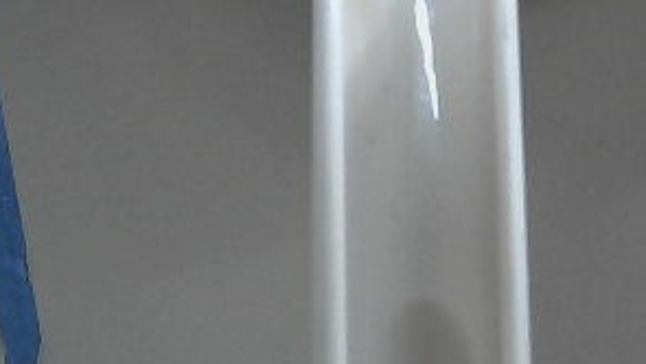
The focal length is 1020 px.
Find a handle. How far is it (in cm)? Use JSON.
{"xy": [421, 174], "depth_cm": 14.9}
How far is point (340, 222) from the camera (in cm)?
14.5
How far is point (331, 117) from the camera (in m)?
0.146
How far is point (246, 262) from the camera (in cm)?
25.8
